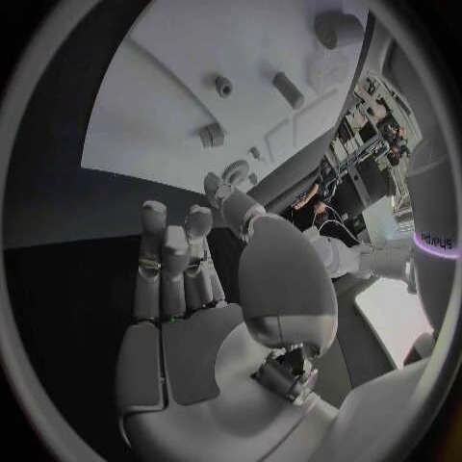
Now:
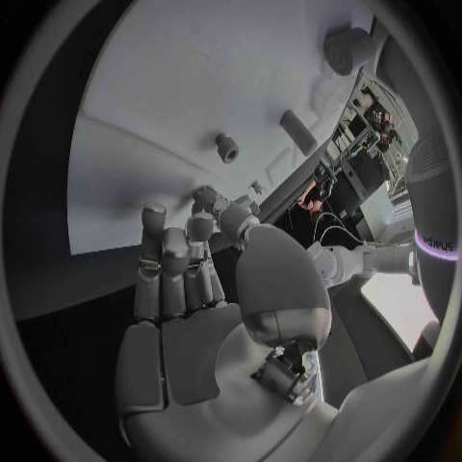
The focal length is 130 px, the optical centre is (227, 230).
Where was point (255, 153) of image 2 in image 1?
[252, 110]
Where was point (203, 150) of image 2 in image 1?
[205, 87]
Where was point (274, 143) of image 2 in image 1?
[271, 106]
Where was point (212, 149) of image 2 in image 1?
[212, 88]
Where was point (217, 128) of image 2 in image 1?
[216, 70]
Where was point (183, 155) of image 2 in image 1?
[188, 87]
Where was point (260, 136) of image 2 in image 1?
[256, 91]
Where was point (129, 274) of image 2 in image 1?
[126, 221]
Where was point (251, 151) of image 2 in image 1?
[248, 106]
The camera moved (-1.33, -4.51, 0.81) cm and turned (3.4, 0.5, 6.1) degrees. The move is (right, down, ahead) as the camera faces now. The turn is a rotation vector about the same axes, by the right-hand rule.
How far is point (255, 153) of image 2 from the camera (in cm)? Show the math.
Same point in image 1: (252, 110)
Lens distortion: too large to triangulate
Depth ≈ 12.9 cm
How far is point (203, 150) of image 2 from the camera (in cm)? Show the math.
Same point in image 1: (205, 87)
Lens distortion: too large to triangulate
Depth ≈ 8.0 cm
